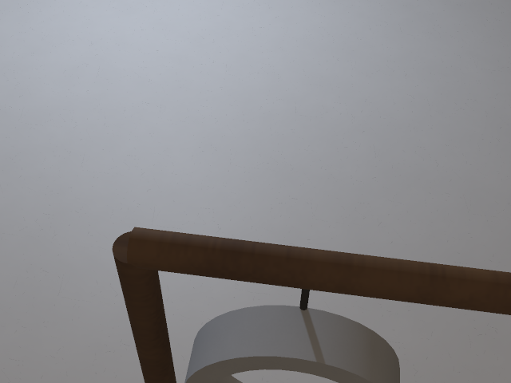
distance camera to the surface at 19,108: 40 inches
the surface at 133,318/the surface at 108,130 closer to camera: The surface at 133,318
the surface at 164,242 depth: 10 inches
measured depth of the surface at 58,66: 43 inches
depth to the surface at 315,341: 10 inches
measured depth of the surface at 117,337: 29 inches
